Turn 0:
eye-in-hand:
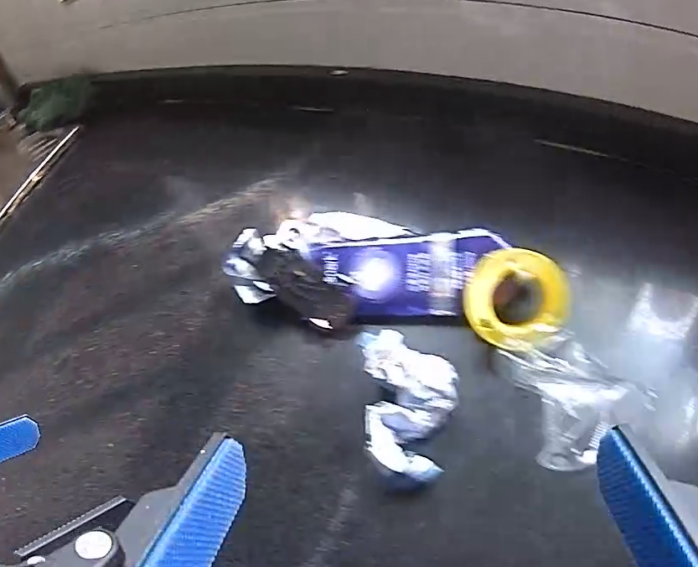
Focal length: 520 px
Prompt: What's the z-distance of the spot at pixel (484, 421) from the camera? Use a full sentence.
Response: The photo places the spot at pixel (484, 421) at a depth of 27.0 cm.

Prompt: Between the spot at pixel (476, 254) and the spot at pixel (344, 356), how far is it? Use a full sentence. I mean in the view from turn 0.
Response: The direct distance between the spot at pixel (344, 356) and the spot at pixel (476, 254) works out to 10.2 cm.

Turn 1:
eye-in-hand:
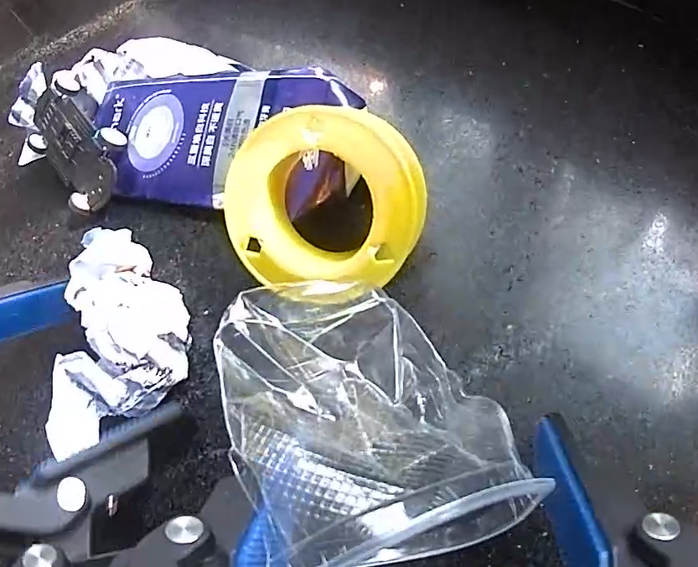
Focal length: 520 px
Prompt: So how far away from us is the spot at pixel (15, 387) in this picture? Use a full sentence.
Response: Measured from the camera, the spot at pixel (15, 387) is 18.5 cm away.

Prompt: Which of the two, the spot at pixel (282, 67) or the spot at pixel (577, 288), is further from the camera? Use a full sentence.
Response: Between the spot at pixel (577, 288) and the spot at pixel (282, 67), the one that lies farther from the camera is the spot at pixel (282, 67).

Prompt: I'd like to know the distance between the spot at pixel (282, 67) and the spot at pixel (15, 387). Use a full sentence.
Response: The vector from the spot at pixel (282, 67) to the spot at pixel (15, 387) has a length of 18.2 cm.

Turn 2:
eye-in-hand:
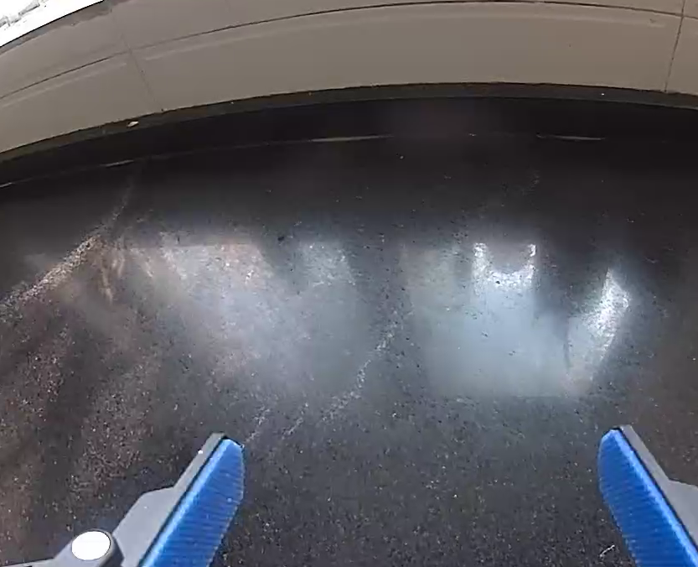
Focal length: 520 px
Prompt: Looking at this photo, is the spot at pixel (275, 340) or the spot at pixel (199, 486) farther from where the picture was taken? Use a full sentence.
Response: Looking at the spot at pixel (275, 340) and the spot at pixel (199, 486), the one further back is the spot at pixel (275, 340).

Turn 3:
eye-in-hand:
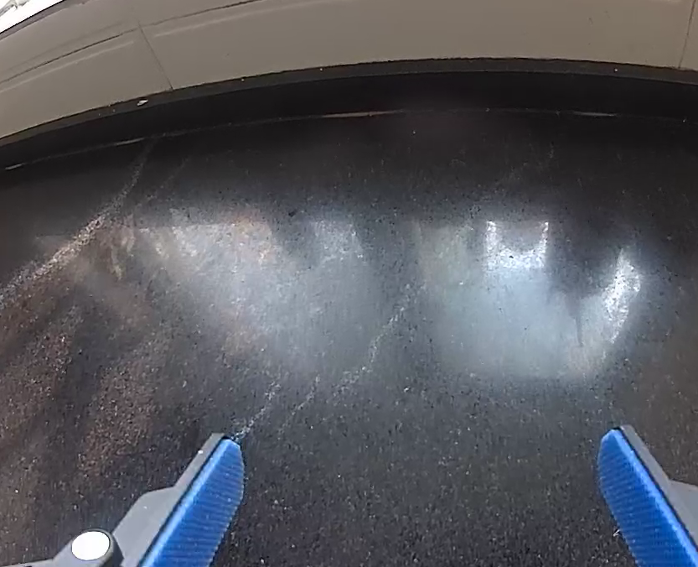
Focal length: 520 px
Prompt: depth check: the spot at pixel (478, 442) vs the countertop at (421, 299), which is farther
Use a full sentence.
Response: Of the spot at pixel (478, 442) and the countertop at (421, 299), the camera is farther from the countertop at (421, 299).

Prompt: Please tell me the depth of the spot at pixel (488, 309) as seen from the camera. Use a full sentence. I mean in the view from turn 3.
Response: The spot at pixel (488, 309) appears at a camera distance of 30.2 cm.

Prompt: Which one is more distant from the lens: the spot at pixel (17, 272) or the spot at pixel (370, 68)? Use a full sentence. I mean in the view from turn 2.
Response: Measured from the camera, the farther of the spot at pixel (17, 272) and the spot at pixel (370, 68) is the spot at pixel (17, 272).

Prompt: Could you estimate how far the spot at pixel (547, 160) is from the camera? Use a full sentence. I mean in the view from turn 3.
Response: The photo places the spot at pixel (547, 160) at a depth of 35.3 cm.

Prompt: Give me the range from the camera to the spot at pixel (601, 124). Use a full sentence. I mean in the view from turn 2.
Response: The depth of the spot at pixel (601, 124) is 36.6 cm.

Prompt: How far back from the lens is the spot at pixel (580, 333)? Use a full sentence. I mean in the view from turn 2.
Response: The range from the camera to the spot at pixel (580, 333) is 29.1 cm.

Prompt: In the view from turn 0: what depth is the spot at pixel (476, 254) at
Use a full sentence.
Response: The camera depth at the spot at pixel (476, 254) is 30.4 cm.

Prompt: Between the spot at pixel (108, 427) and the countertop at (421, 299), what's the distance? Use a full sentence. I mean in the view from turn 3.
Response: The distance from the spot at pixel (108, 427) to the countertop at (421, 299) is 23.4 cm.

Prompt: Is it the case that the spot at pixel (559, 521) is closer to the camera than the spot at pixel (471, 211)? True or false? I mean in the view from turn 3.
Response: true

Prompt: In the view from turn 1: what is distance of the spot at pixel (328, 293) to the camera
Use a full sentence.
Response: The spot at pixel (328, 293) has a depth from the camera of 13.6 cm.

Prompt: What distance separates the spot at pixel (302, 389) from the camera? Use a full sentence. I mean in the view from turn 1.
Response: Judging by eye, the spot at pixel (302, 389) is 11.6 cm from the camera.

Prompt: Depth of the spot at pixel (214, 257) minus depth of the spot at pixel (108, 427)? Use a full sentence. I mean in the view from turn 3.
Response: The difference in camera distance, the spot at pixel (214, 257) minus the spot at pixel (108, 427), is 5.4 cm.

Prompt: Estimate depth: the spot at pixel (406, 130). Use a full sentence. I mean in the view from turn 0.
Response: The depth of the spot at pixel (406, 130) is 43.5 cm.

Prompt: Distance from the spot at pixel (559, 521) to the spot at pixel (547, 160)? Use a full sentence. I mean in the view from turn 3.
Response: A straight line from the spot at pixel (547, 160) to the spot at pixel (559, 521) would be 25.2 cm long.

